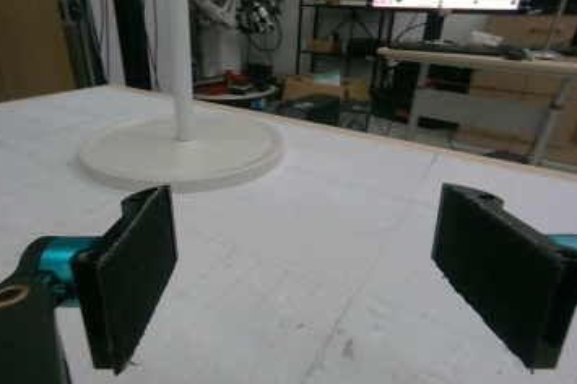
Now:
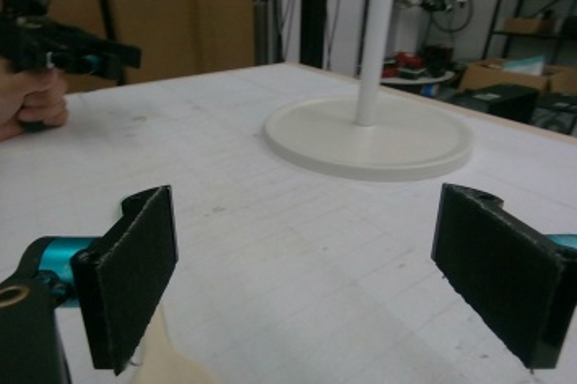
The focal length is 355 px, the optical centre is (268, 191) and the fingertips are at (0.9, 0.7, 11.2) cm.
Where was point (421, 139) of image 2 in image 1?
[239, 146]
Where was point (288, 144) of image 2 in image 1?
[106, 168]
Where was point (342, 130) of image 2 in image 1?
[164, 148]
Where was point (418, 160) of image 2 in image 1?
[237, 165]
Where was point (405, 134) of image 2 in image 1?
[225, 143]
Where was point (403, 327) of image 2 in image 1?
[232, 323]
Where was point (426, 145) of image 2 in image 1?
[244, 151]
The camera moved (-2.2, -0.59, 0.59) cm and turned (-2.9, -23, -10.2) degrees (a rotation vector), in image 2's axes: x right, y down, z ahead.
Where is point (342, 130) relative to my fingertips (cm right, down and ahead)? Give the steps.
Same point in image 1: (164, 148)
Lens distortion: small
With the camera's turn undone = (164, 148) rotated by (2.9, 23, 10.2) degrees = (319, 126)
Disparity in x = 319 - 342 = -23 px
Pixels from centre = 319 - 268 = 51 px
Depth = (focal length * move right - pixels from centre * move ahead) / disparity = (355 * (-2.2) - 51 * 0.59) / (-23) = (-781 - 30.09) / (-23) = -811.09 / (-23) = 35.3 cm
Right of the camera = (x - centre x) * depth / focal length = (342 - 268) * 35.3 / 355 = 7.4 cm
Down from the camera = (y - centre y) * depth / focal length = (130 - 191) * 35.3 / 355 = -6.1 cm
Offset = (right, down, depth) - fingertips = (7.4, -6.1, 35.3) - (0.9, 0.7, 11.2) = (6.5, -6.8, 24.1) cm
Would closing now pinch that exact spot? no
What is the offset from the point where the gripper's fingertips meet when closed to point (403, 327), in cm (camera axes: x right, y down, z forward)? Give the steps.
Same point in image 1: (232, 323)
Lens distortion: small
With the camera's turn undone = (232, 323) rotated by (2.9, 23, 10.2) degrees = (354, 311)
Disparity in x = 354 - 403 = -49 px
Pixels from centre = 354 - 268 = 86 px
Depth = (focal length * move right - pixels from centre * move ahead) / disparity = (355 * (-2.2) - 86 * 0.59) / (-49) = (-781 - 50.74) / (-49) = -831.74 / (-49) = 17.0 cm
Right of the camera = (x - centre x) * depth / focal length = (403 - 268) * 17.0 / 355 = 6.5 cm
Down from the camera = (y - centre y) * depth / focal length = (327 - 191) * 17.0 / 355 = 6.5 cm
Offset = (right, down, depth) - fingertips = (6.5, 6.5, 17.0) - (0.9, 0.7, 11.2) = (5.6, 5.8, 5.8) cm
Would closing now pinch that exact spot? no
